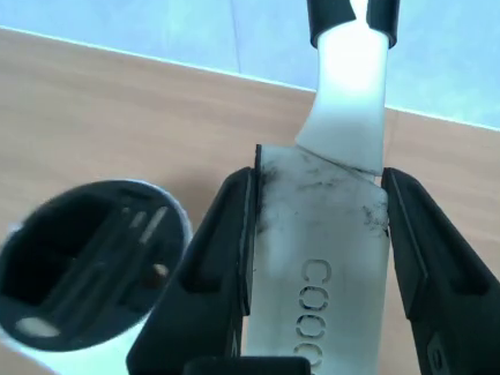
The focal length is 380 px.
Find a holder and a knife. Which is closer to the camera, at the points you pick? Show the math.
Holder: pixel (82, 276), depth ≈ 29.2 cm
Knife: pixel (322, 248), depth ≈ 13.6 cm
Comparison: 13.6 < 29.2
Answer: knife
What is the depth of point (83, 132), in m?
0.680
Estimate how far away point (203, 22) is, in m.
0.670
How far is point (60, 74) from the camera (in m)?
0.799
